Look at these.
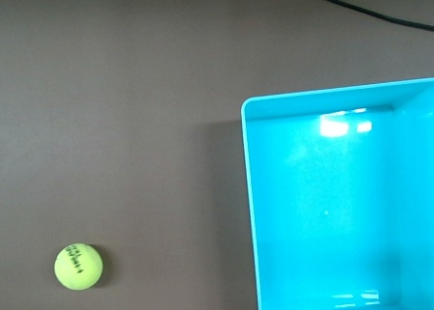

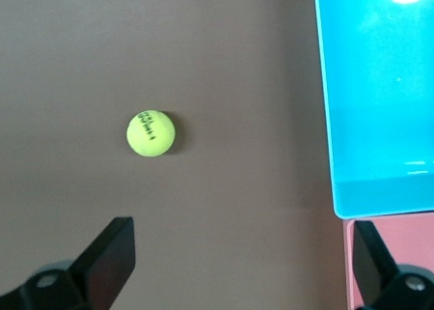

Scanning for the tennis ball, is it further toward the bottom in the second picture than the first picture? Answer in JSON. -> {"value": "no"}
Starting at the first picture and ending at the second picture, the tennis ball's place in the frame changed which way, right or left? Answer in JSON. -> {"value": "right"}
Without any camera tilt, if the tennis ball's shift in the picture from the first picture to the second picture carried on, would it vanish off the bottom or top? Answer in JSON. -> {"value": "top"}
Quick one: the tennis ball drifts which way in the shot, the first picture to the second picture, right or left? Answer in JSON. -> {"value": "right"}
